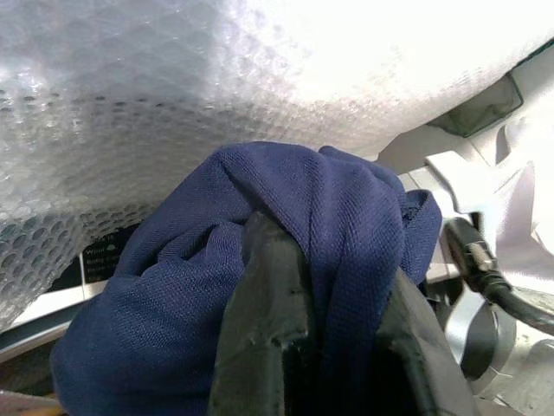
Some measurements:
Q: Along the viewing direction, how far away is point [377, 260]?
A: approximately 6.4 cm
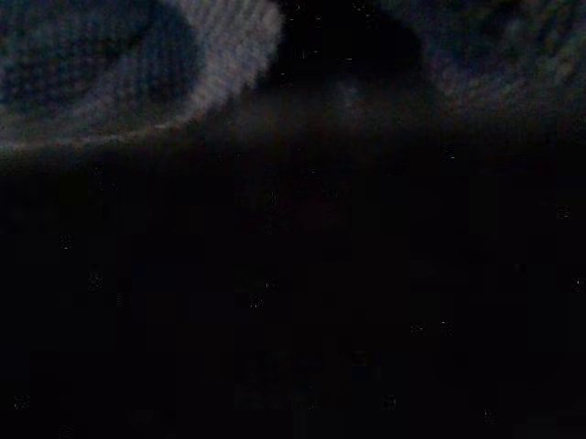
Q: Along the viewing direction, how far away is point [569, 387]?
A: approximately 6.1 cm
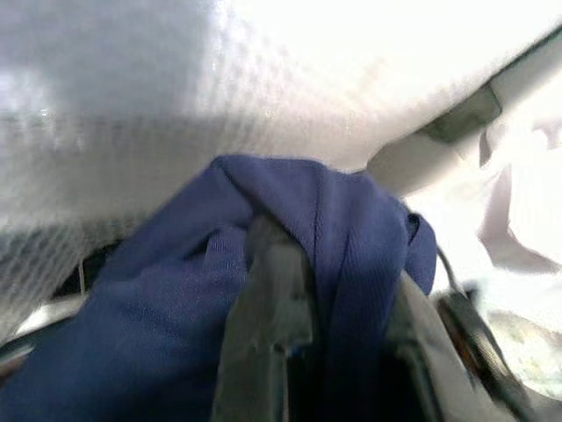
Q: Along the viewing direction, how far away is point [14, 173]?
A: approximately 14.4 cm
